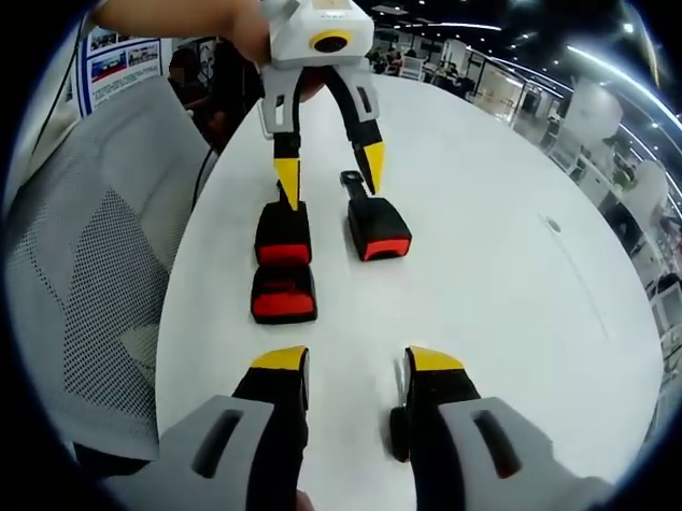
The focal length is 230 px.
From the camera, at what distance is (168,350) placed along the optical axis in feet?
0.468

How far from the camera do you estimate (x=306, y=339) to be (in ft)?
0.557

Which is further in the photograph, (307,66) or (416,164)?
(416,164)

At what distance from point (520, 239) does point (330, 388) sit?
34.0cm

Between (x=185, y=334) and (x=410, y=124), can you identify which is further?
(x=410, y=124)

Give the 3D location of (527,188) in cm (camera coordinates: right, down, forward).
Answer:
(45.0, -16.1, 39.6)

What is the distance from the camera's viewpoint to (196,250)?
0.697ft

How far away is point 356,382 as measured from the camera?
151 mm

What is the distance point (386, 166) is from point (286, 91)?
232 millimetres

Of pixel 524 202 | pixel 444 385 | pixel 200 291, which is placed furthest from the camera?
pixel 524 202

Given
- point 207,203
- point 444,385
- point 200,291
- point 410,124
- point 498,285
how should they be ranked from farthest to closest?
1. point 410,124
2. point 207,203
3. point 498,285
4. point 200,291
5. point 444,385

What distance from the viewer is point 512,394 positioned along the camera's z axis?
13.8 cm

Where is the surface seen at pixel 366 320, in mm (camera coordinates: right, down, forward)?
(21, 54, 184)

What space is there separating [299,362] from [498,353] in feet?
0.625

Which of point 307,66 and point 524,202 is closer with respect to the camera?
point 307,66

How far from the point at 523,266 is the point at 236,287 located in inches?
13.82

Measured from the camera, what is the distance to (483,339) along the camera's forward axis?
0.577 feet

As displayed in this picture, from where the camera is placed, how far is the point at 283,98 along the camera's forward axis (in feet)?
0.500

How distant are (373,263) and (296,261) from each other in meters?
0.077

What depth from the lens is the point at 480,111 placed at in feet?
2.572

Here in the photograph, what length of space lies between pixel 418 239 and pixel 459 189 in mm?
163

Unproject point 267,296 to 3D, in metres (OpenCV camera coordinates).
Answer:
(-0.054, 0.030, 0.158)

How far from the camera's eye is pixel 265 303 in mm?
158
